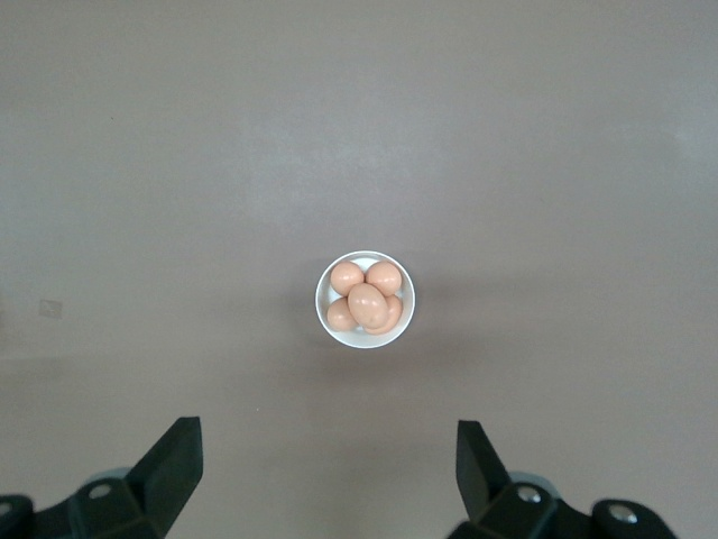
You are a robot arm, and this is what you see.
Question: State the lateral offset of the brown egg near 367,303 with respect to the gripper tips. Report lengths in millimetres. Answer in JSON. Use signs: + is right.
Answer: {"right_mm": 20}

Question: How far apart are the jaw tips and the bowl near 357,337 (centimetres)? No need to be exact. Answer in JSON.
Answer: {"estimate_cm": 37}

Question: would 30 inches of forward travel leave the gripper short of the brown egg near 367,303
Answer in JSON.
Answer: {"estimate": false}

